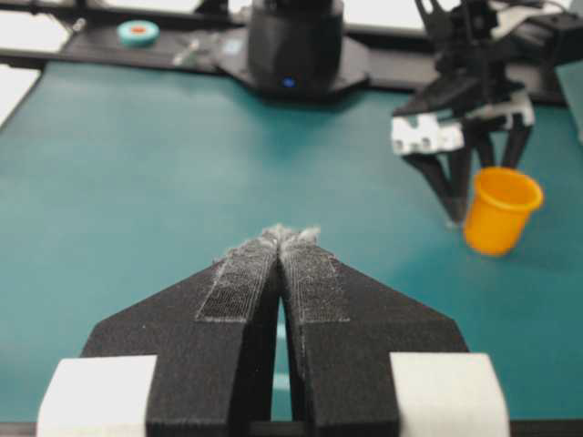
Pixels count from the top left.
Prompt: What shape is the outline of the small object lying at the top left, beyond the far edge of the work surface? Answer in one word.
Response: Round

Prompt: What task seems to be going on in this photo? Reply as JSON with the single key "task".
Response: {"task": "a robot arm is gripping or reaching for a cup on the table"}

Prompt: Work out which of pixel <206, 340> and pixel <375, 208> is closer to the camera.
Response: Pixel <206, 340>.

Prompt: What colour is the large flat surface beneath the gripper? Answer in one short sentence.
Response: The surface is teal.

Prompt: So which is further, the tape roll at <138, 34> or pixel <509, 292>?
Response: The tape roll at <138, 34>.

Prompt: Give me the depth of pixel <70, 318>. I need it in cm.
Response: 40.8 centimeters.

